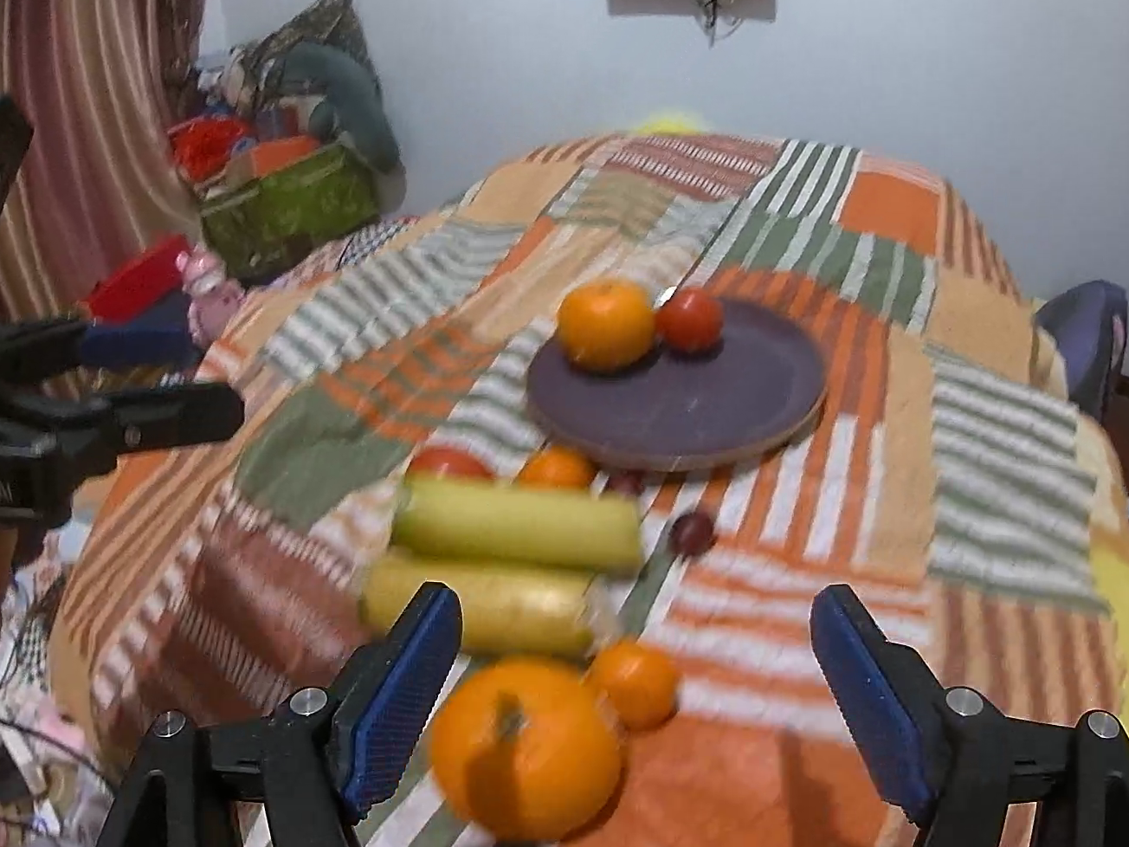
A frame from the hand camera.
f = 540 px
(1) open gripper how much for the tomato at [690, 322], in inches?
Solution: approx. 1.8 inches
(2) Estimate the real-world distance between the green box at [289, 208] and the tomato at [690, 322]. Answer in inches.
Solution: approx. 55.7 inches
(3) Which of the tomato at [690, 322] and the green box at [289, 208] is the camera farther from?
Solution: the green box
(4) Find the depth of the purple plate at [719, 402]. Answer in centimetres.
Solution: approx. 32.7 centimetres
